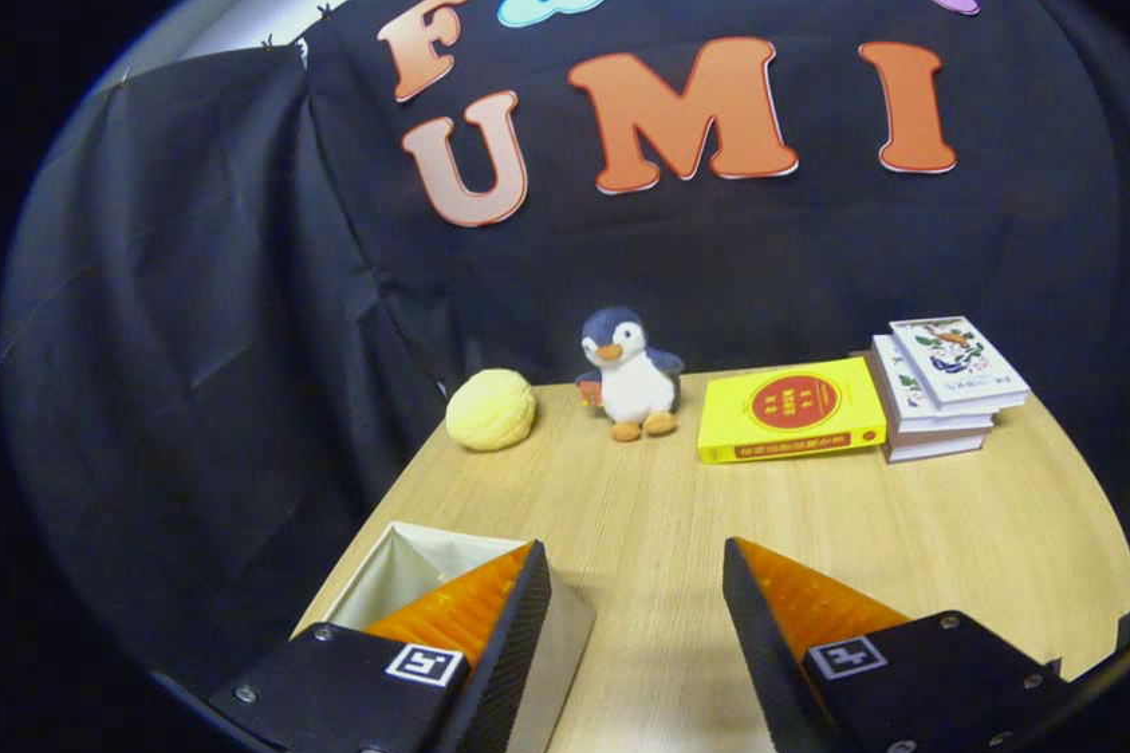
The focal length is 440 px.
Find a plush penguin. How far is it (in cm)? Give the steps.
Location: (632, 387)
Endpoints: (592, 371), (678, 380)
Size in pixels = sqrt((678 - 592)^2 + (380 - 371)^2) = 86 px
Physical size ≈ 13.7 cm
Distance from the camera = focal length * physical size / size in pixels = 440 * 13.7 / 86 = 70.1 cm
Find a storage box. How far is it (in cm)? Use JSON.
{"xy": [417, 558], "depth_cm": 41.1}
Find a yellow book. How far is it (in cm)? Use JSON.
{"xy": [792, 410], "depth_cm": 58.5}
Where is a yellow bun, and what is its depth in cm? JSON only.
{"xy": [488, 417], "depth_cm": 70.4}
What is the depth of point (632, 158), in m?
0.697
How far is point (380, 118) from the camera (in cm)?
74.9
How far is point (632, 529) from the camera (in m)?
0.527
